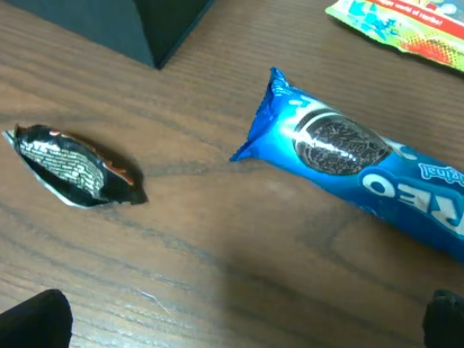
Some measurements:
Which way would a fan aimed from the Oreo at the small dark candy at pixel (74,167) push the air, left or right as seen by the camera?
=> left
Sweeping across the image from its left edge, which of the Oreo or the small dark candy at pixel (74,167) would the gripper draw level with first?
=> the small dark candy
